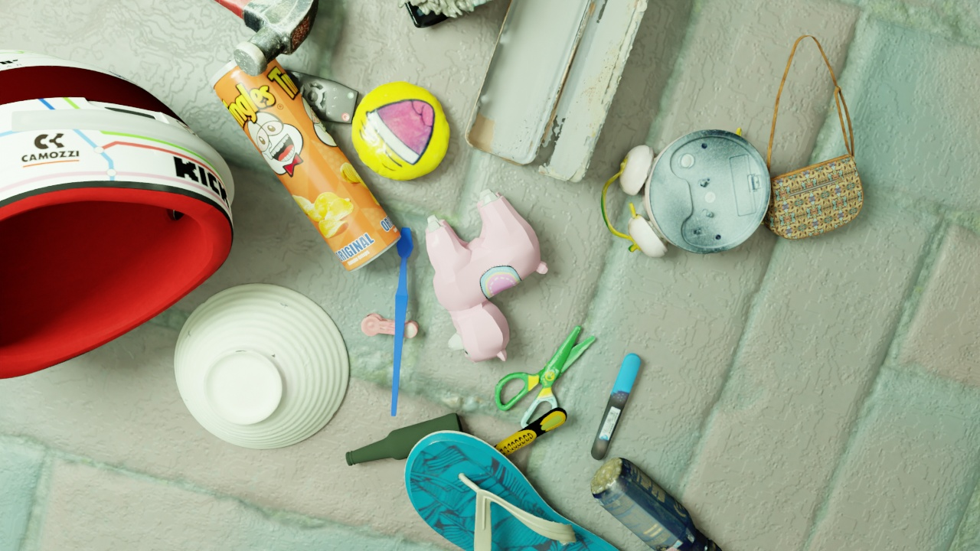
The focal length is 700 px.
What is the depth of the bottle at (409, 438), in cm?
73.0
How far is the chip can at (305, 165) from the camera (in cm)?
65.8
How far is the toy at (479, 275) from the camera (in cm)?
69.0
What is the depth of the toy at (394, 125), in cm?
67.4
